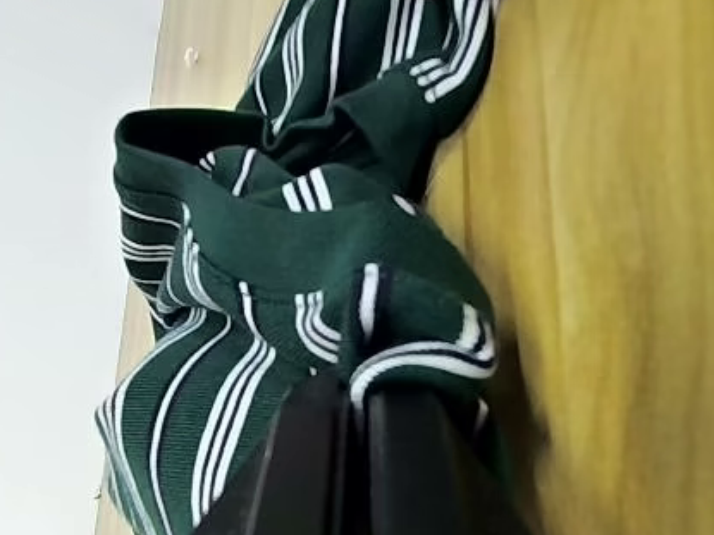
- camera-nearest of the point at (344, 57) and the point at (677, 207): the point at (677, 207)
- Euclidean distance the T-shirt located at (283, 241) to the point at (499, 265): 48 mm
